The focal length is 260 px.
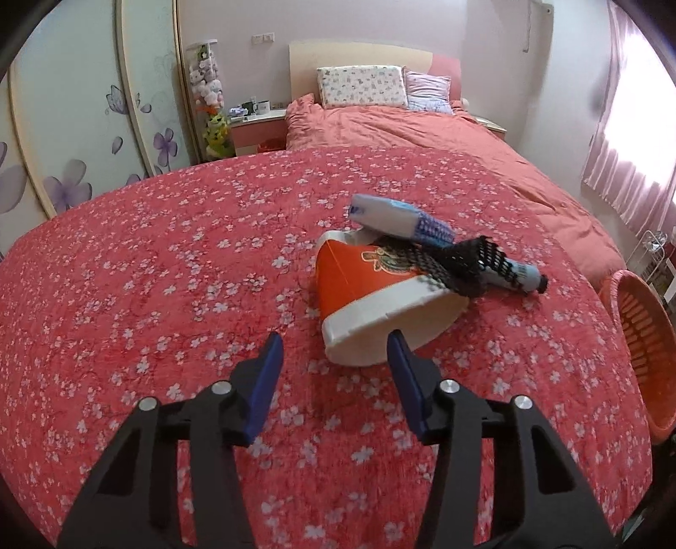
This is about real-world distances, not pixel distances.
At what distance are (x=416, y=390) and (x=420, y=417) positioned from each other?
0.01 metres

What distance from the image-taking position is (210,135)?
1.66 metres

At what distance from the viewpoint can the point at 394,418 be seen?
12.4 cm

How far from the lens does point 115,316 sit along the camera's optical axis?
15.9cm

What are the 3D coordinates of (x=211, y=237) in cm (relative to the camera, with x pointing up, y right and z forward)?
(3.8, -11.9, 22.4)

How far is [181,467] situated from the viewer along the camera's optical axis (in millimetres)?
96

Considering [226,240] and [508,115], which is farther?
[508,115]

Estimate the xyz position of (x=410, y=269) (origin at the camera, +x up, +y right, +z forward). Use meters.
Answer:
(0.004, 0.038, 0.134)

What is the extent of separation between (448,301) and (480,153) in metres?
1.38

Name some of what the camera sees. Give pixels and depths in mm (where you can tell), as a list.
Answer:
- black net (461, 262)
- pale blue tube (527, 276): 169 mm
- red flowered cloth (148, 275): 192 mm

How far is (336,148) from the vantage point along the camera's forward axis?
0.37 m

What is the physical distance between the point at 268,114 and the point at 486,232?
189.2 cm

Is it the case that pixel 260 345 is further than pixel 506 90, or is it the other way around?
pixel 506 90

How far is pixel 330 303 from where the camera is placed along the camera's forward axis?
137 millimetres

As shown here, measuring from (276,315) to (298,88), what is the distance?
207.2cm

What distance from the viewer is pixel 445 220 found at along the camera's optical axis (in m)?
0.25

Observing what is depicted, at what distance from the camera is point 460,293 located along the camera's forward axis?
0.424 feet

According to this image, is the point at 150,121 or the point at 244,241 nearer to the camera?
the point at 244,241
